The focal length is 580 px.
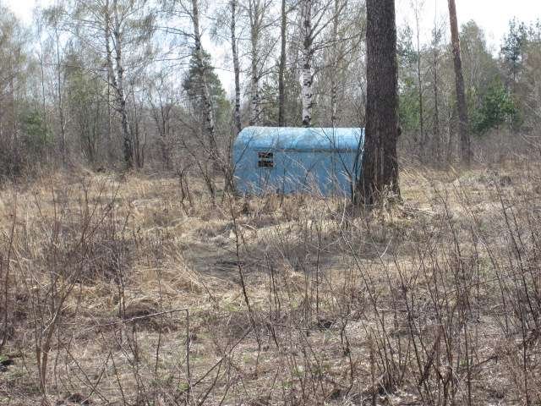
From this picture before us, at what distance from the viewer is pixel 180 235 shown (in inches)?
269

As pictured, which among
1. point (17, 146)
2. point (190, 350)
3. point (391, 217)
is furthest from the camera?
point (17, 146)

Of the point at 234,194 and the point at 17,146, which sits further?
the point at 17,146

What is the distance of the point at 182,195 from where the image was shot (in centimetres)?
979

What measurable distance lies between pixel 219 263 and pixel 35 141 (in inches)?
1125

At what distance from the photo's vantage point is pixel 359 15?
18906mm

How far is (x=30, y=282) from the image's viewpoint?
4.39 meters

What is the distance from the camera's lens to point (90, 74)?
27.2 m

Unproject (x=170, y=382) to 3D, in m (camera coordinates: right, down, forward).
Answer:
(-0.46, 0.83, 2.66)

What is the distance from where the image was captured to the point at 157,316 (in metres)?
3.81

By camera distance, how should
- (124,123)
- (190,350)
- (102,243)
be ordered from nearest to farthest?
1. (190,350)
2. (102,243)
3. (124,123)

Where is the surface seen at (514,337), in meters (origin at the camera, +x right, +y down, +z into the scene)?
(1.08, 0.60, 2.57)

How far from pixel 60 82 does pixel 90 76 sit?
277 inches

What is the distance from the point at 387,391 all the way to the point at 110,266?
2.87 m

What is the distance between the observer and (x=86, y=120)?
106 feet

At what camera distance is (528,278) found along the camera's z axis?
365 cm

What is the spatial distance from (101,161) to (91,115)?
38.6 ft

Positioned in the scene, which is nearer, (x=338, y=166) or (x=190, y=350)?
(x=190, y=350)

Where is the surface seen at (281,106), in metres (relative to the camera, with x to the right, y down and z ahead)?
(0.37, -3.38, 20.16)

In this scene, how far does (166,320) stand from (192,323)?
0.53ft

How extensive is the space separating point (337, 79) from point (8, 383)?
22.1 metres

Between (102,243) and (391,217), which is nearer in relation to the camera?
(102,243)

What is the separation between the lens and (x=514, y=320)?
115 inches
